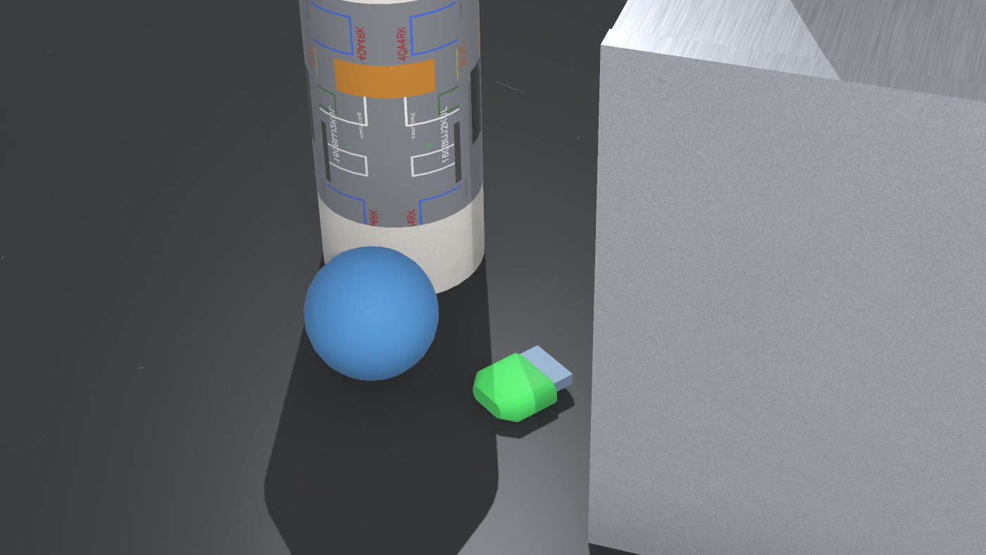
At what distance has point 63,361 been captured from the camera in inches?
29.05

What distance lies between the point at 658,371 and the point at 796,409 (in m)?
0.049

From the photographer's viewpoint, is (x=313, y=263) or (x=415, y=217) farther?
(x=313, y=263)

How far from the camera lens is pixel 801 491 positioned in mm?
597

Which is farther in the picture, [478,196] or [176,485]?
[478,196]

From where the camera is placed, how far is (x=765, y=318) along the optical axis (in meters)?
0.557

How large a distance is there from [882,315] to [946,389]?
0.035 metres

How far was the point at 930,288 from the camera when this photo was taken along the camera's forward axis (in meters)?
0.530

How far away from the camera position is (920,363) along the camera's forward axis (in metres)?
0.548

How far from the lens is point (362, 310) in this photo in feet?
2.255

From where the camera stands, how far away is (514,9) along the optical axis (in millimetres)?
983

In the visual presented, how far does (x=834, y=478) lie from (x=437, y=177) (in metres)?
0.233

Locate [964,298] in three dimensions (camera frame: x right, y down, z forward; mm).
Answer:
(147, 7, 528)

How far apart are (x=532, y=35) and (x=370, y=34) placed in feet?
0.931

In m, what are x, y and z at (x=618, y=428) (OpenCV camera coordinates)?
(0.045, 0.054, 0.607)

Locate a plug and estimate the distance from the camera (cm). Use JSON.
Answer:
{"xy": [520, 384], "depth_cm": 70.3}

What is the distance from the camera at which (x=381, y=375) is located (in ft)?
2.311

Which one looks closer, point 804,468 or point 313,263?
point 804,468
